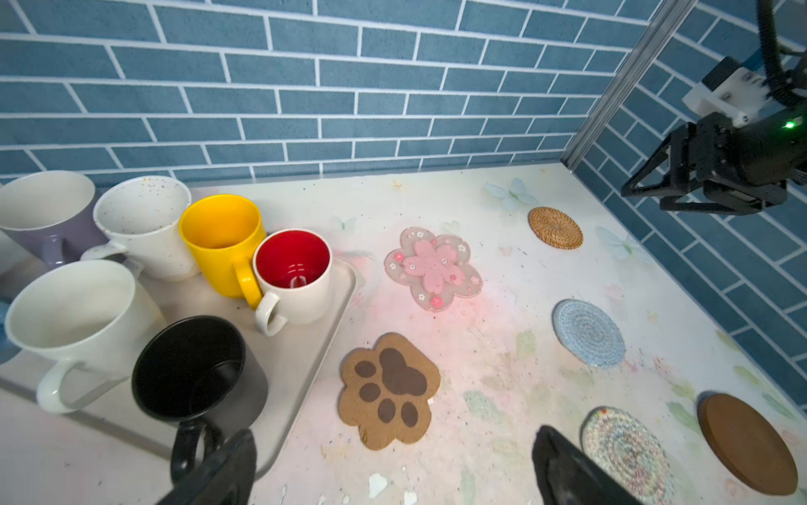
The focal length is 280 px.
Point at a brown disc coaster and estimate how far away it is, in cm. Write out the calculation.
Pixel: (556, 228)
Opposite edges: (529, 215), (582, 242)
Size in pixels = √((582 − 529)² + (242 − 215)²) = 59 px
Physical size ≈ 11.1 cm
Distance from the camera = focal length × physical size ÷ size in pixels = 280 × 11.1 ÷ 59 = 52.7 cm
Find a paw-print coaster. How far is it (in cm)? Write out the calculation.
Pixel: (391, 377)
Opposite edges: (355, 425), (425, 356)
Size in pixels = √((425 − 355)² + (425 − 356)²) = 98 px
Physical size ≈ 11.1 cm
Distance from the camera = focal length × physical size ÷ size in pixels = 280 × 11.1 ÷ 98 = 31.7 cm
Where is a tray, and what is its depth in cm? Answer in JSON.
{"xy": [290, 354], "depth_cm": 33.9}
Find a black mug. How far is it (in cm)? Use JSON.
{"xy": [200, 386], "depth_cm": 30.2}
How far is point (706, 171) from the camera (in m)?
0.27
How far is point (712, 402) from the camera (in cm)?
39.4
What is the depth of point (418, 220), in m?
0.51
